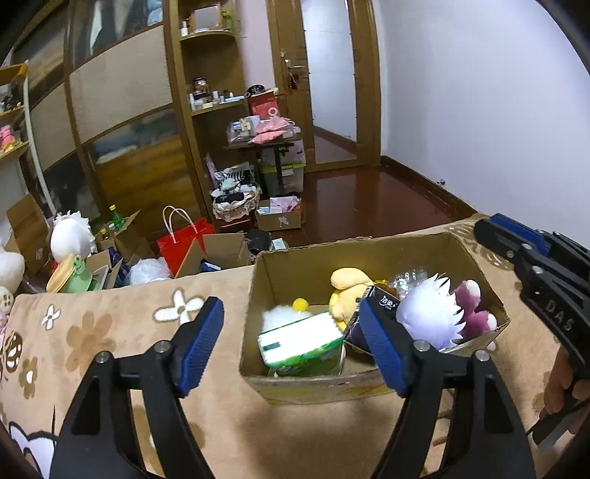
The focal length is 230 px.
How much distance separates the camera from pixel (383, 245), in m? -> approximately 0.243 m
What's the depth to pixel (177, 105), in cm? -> approximately 86.9 cm
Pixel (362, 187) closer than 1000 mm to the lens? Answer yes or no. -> no
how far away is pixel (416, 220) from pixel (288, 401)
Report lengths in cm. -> approximately 138.3 cm
